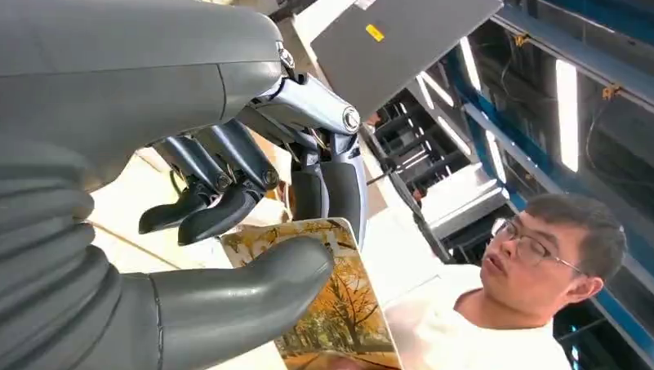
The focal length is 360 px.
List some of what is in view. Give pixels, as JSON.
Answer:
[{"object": "card", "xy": [340, 313]}]

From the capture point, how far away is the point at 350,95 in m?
0.575

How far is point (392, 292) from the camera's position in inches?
20.83

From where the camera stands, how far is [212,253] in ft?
1.399

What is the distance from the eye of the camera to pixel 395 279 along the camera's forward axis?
0.508 metres
